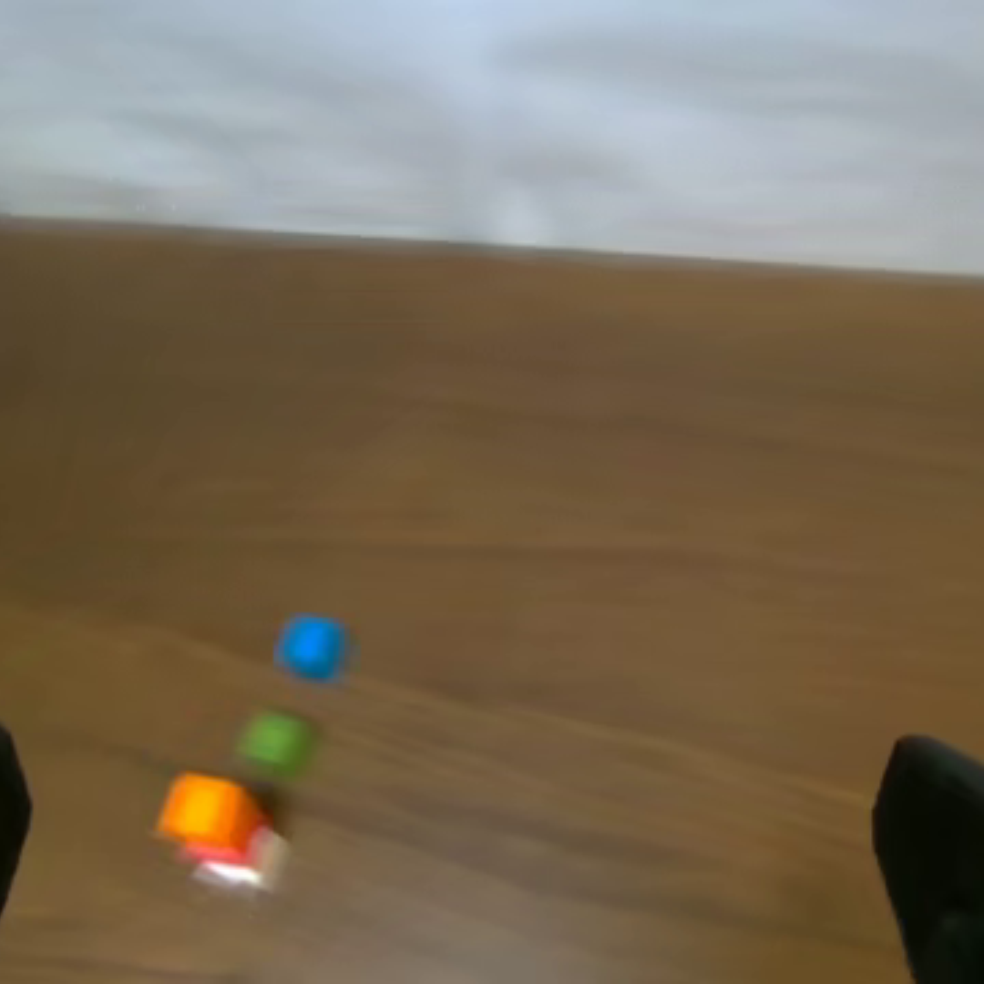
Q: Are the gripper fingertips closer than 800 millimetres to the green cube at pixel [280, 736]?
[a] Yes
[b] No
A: a
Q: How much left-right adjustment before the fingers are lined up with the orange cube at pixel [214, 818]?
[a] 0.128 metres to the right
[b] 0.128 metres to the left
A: b
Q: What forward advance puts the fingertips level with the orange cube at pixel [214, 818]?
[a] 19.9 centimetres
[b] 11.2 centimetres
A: a
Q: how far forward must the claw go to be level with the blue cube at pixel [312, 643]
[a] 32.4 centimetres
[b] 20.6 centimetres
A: a
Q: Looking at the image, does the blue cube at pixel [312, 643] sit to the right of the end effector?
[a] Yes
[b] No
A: b
